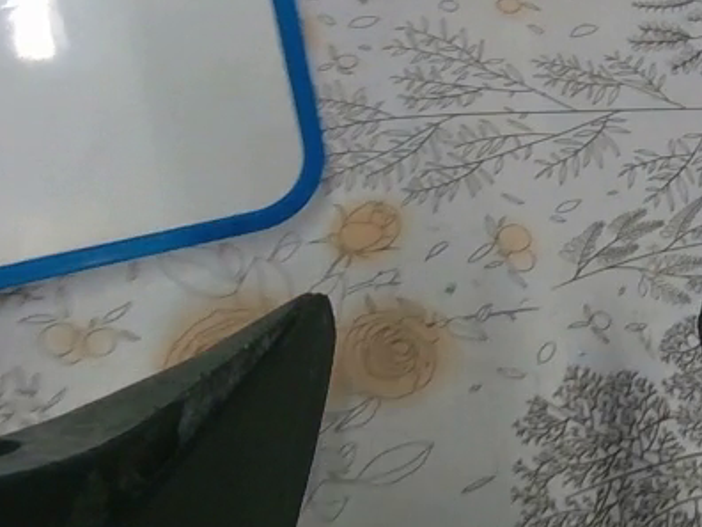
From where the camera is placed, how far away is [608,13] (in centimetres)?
27.2

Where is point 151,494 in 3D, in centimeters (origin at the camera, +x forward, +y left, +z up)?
(8.5, 2.0, -2.3)

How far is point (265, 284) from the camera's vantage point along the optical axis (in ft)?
0.756

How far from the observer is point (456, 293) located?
0.744 feet

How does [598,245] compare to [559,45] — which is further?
[559,45]

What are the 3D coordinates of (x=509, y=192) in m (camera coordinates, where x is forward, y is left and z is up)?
(0.241, -0.051, 0.023)

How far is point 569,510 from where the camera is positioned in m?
0.199

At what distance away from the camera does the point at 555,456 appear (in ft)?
0.672

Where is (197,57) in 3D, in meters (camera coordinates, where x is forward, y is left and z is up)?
(0.198, 0.037, 0.051)

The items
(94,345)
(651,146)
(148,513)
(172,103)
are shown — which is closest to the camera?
(148,513)

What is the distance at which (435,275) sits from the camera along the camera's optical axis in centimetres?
23.0

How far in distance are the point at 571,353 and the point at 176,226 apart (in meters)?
0.114

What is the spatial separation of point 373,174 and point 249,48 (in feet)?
0.203

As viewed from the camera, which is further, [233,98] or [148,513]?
[233,98]

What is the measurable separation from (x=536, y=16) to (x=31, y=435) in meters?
0.234

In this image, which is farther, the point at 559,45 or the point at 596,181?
the point at 559,45

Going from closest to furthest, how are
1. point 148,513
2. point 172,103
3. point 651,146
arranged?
1. point 148,513
2. point 172,103
3. point 651,146

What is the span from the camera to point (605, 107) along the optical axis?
0.833ft

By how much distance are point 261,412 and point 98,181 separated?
0.111 metres

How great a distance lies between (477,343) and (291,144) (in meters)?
0.076

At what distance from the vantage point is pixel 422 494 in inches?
8.01

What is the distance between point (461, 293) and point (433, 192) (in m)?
0.035

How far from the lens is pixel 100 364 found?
223 millimetres
